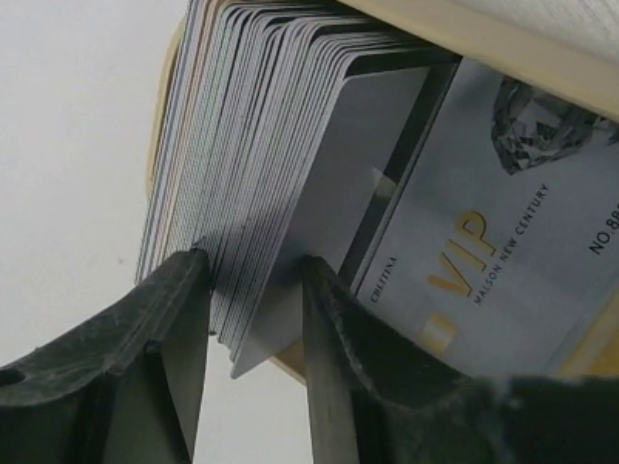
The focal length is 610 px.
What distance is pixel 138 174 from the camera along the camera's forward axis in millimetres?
239

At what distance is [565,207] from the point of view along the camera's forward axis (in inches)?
5.34

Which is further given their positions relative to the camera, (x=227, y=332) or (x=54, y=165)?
(x=54, y=165)

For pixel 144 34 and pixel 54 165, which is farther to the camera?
pixel 54 165

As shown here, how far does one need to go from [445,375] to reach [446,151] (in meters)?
0.079

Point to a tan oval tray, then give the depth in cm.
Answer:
[544,51], 13.4 cm

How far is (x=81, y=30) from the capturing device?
22.6cm

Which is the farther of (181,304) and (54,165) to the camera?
(54,165)

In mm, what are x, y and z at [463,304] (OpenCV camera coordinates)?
(39, 18, 158)

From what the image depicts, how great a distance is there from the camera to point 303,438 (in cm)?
24.2

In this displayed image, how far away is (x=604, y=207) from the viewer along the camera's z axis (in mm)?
131

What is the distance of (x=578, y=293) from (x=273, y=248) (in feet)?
0.238

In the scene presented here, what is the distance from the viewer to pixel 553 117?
0.128 metres

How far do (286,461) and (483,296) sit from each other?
0.136 metres

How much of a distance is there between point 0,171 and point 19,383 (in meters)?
0.260

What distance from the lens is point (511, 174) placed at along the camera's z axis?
0.452ft

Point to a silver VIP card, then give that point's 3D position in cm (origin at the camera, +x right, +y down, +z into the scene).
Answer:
[528, 221], at (5.0, -0.3, 14.3)

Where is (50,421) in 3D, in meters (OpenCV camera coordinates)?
(-0.020, 0.015, 0.046)

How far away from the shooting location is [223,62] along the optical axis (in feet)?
0.411
